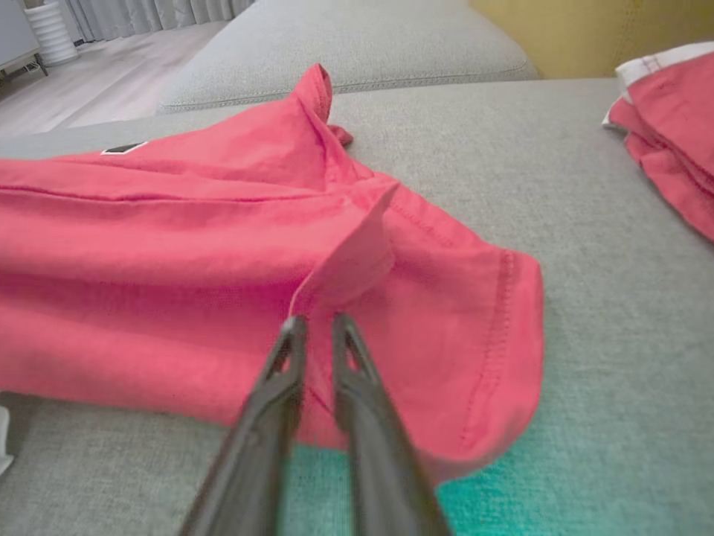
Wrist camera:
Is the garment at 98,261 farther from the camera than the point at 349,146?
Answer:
no
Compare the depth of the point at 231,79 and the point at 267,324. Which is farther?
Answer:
The farther one is the point at 231,79.
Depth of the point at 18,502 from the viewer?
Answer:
Close to 92 millimeters.
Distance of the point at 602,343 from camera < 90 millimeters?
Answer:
no
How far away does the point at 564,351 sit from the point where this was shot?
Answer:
The point at 564,351 sits about 123 millimeters away.
